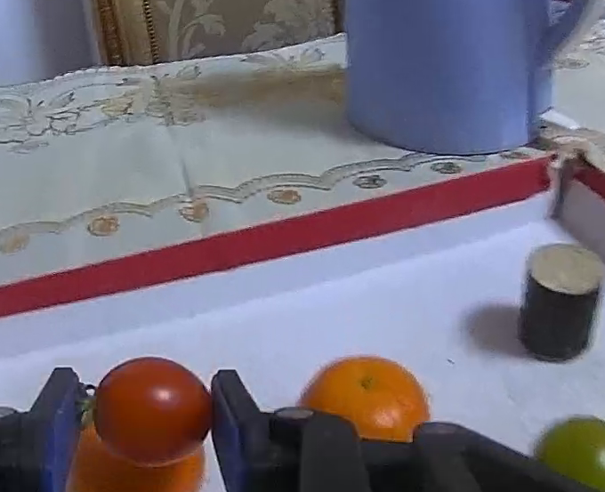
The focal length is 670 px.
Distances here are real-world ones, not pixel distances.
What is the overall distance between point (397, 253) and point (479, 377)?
3.23 inches

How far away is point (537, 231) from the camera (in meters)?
0.327

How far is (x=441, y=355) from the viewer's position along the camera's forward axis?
26.1cm

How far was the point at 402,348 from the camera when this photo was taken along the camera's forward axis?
0.871ft

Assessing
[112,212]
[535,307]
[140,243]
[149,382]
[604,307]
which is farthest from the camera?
[112,212]

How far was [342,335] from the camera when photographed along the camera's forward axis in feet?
0.897

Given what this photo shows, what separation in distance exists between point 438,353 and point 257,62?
41.1 centimetres

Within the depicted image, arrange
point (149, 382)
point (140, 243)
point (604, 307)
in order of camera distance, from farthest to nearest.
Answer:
point (140, 243) > point (604, 307) > point (149, 382)

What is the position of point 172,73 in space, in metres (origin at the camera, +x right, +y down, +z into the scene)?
(-0.119, -0.162, 0.597)

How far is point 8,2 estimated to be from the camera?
32.09 inches

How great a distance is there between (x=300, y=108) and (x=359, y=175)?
11.7cm

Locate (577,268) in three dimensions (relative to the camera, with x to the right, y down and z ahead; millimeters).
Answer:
(111, 9, 248)

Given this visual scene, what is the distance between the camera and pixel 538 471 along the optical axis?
9.1cm

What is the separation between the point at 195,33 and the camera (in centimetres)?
87.5

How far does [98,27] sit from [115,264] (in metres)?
0.641

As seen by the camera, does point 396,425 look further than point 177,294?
No

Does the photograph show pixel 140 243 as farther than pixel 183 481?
Yes

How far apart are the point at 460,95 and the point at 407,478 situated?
338 mm

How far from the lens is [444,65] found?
0.393 metres

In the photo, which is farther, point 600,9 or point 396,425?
point 600,9

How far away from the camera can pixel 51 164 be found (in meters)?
0.437

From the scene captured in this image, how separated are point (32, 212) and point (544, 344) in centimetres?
29.9

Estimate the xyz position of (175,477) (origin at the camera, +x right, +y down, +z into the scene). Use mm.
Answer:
(-36, 70, 188)
